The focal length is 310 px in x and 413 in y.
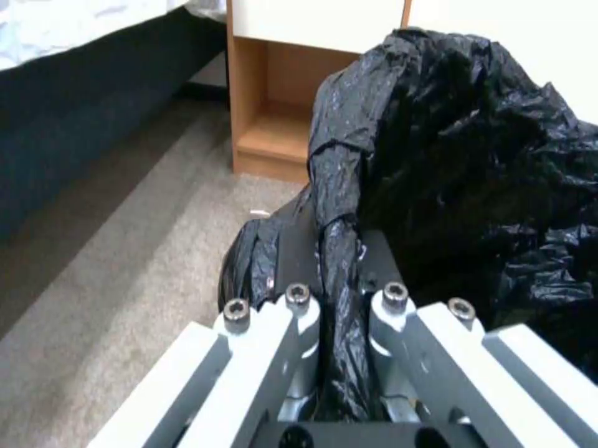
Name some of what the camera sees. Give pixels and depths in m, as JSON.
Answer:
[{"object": "crinkly black bag", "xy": [474, 174], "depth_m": 0.177}]

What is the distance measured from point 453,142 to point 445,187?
21mm

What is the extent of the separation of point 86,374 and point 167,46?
1.658ft

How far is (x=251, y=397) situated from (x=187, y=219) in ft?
2.30

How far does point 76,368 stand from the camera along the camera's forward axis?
0.47m

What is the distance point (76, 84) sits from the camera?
44.4cm

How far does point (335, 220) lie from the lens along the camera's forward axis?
10.6 cm

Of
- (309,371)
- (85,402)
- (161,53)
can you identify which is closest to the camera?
(309,371)

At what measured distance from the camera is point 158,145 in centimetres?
94.3

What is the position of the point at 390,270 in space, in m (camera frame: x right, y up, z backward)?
(0.032, -0.012, -0.105)

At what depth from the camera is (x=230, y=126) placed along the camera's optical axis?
1.05 m

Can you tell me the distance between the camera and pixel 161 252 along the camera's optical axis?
25.41 inches

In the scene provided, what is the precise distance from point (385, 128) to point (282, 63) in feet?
3.13

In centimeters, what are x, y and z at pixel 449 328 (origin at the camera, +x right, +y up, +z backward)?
(3.9, -2.0, -7.7)

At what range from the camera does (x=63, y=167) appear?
443mm

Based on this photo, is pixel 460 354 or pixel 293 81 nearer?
pixel 460 354

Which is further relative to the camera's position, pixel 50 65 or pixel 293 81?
pixel 293 81

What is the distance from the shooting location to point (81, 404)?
435 millimetres
